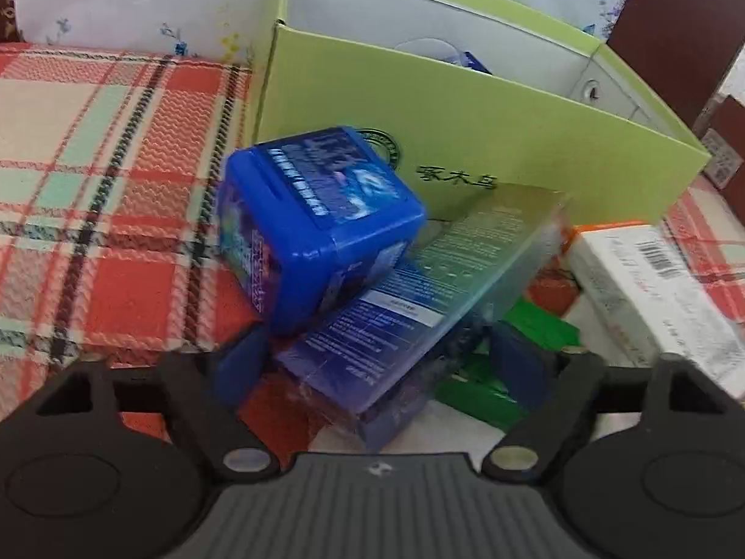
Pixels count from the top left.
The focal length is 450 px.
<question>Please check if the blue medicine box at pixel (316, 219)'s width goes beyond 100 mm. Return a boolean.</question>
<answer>false</answer>
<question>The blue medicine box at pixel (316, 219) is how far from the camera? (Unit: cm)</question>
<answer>about 14.1 cm</answer>
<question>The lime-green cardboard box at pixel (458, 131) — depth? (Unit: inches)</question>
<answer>about 7.7 in</answer>
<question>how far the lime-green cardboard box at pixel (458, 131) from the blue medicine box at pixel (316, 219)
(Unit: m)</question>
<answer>about 0.086 m</answer>
